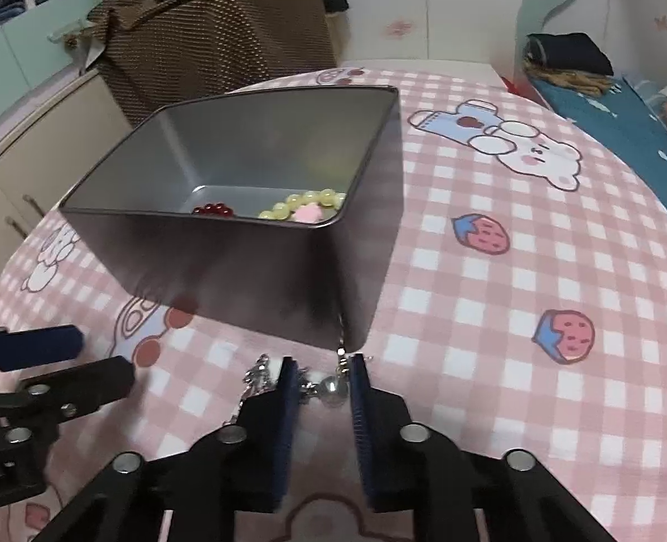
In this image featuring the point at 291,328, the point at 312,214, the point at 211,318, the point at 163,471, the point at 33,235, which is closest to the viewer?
the point at 163,471

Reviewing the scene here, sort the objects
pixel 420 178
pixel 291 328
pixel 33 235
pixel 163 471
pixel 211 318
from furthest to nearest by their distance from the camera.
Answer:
pixel 33 235
pixel 420 178
pixel 211 318
pixel 291 328
pixel 163 471

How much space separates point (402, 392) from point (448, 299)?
47mm

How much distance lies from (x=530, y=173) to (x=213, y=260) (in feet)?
0.643

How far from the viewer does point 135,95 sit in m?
0.785

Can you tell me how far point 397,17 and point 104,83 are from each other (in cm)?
111.6

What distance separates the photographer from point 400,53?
1.252 m

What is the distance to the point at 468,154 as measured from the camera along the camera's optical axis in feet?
0.688

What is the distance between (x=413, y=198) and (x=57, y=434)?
7.85 inches

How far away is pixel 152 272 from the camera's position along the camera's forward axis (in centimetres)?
13.8

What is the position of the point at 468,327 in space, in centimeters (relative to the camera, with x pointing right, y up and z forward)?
(5.6, -2.3, 13.4)

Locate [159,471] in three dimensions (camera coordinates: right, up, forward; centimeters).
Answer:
(-4.0, -4.7, 6.3)

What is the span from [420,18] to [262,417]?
5.010 ft

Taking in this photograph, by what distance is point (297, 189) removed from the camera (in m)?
0.204

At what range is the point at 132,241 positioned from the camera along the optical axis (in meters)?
0.121

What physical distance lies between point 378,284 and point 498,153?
0.474ft

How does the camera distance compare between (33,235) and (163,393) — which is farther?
(33,235)

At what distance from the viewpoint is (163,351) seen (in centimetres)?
14.8

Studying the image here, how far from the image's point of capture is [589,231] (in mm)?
156

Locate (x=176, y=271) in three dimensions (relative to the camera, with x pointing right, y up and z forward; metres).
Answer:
(-0.062, 0.000, 0.127)

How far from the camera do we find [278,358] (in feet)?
0.455

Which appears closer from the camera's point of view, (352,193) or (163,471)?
(163,471)

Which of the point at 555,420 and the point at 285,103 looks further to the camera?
the point at 285,103
